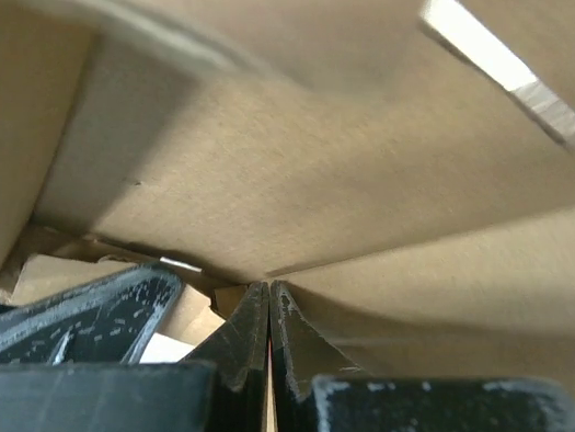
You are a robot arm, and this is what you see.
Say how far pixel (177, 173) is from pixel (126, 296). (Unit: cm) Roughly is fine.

4 cm

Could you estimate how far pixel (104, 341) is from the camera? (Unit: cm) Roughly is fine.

13 cm

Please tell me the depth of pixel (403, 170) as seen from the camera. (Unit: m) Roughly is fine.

0.10 m

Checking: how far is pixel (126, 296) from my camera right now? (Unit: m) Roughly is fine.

0.13 m

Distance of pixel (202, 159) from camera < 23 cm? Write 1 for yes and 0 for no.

1

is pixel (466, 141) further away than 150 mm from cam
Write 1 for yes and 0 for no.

0

